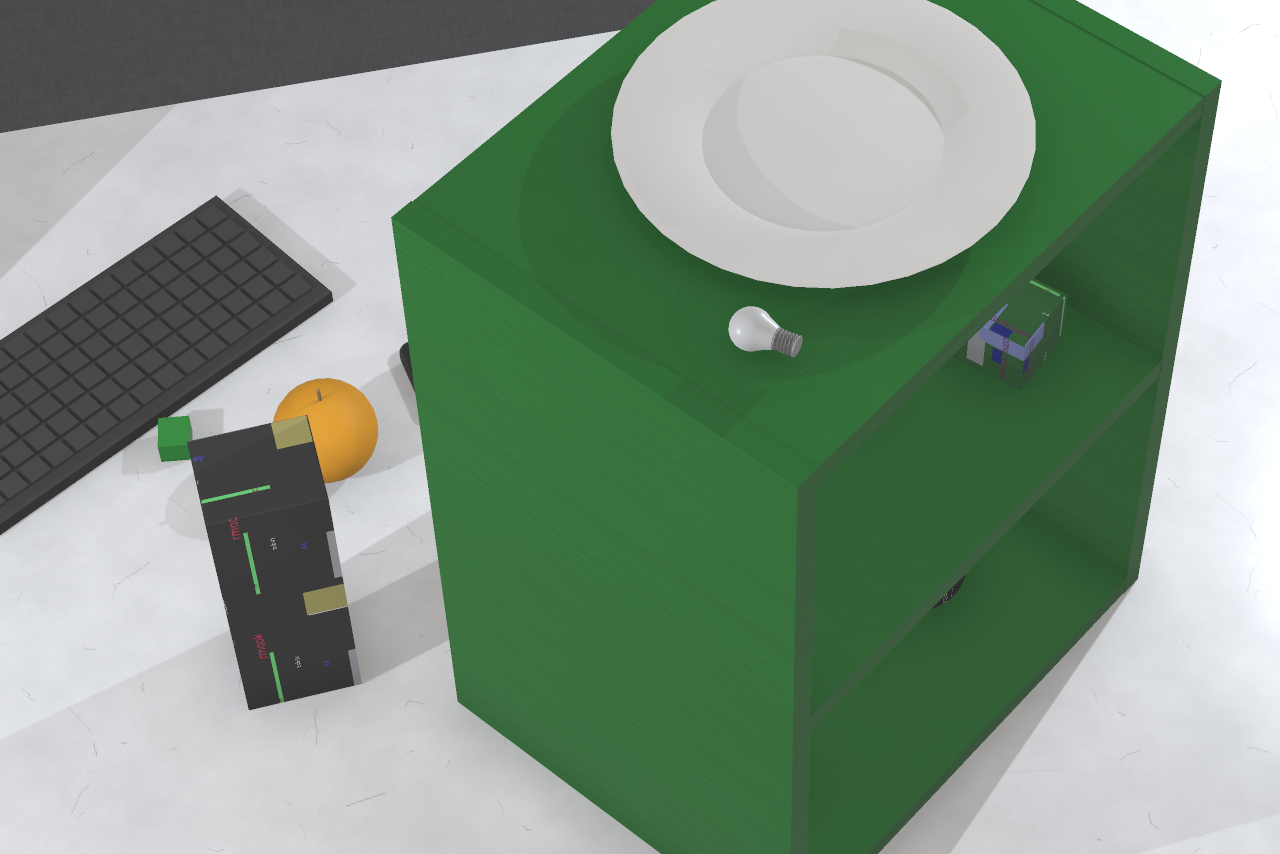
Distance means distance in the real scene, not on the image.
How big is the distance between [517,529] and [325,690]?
0.288 metres

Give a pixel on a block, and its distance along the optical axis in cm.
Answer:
(174, 438), 208.5 cm

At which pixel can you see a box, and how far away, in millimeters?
(276,560), 1855 millimeters

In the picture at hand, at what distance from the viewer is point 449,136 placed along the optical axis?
7.467 ft

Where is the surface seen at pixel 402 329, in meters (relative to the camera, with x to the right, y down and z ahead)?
(-0.166, -0.068, 2.162)

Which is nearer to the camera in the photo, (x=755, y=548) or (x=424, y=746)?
(x=755, y=548)

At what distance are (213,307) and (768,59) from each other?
62.6 centimetres

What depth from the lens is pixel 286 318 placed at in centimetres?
215.3

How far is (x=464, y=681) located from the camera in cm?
193.9

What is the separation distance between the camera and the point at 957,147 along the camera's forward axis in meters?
1.618

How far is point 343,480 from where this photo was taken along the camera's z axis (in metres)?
2.081

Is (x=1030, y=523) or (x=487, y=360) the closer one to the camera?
(x=487, y=360)

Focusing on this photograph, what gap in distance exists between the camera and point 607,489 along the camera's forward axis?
5.356 feet

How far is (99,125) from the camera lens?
2.293m

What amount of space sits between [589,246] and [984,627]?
1.659 feet

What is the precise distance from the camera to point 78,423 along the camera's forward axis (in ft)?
6.881

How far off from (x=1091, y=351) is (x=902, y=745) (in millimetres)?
281

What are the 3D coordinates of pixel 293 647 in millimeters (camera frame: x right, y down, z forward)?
(-217, 138, 1928)

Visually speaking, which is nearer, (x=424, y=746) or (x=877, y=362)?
(x=877, y=362)
